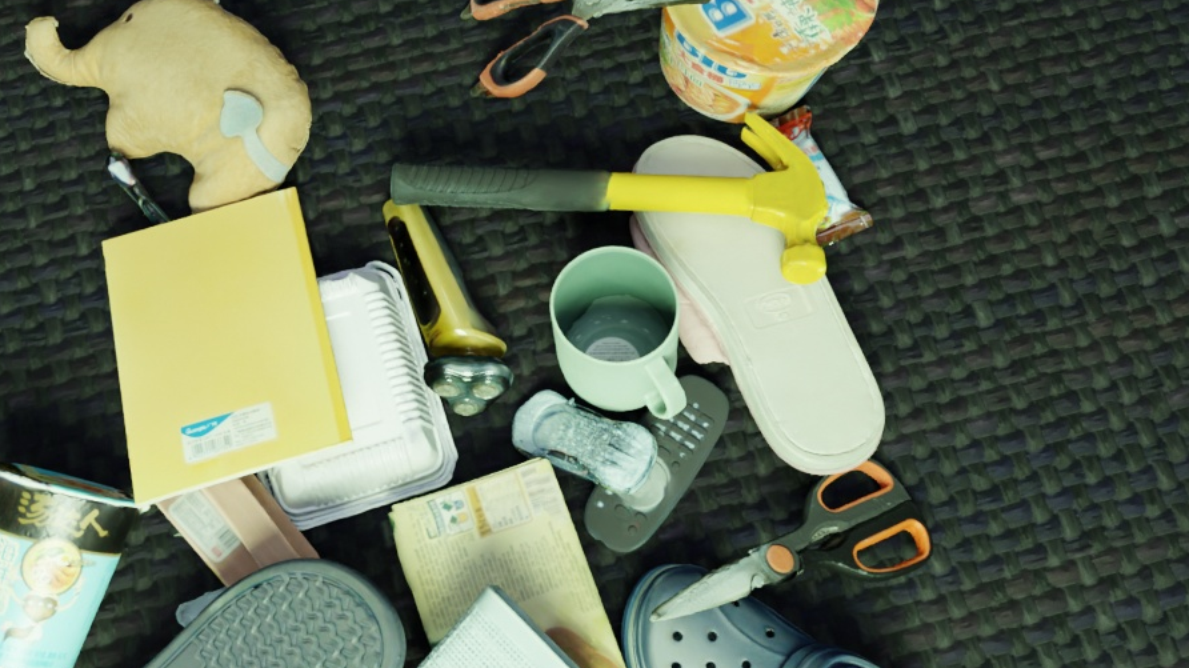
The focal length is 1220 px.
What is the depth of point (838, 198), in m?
0.890
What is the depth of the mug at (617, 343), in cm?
81.8
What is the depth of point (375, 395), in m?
0.818
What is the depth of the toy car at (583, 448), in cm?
83.5
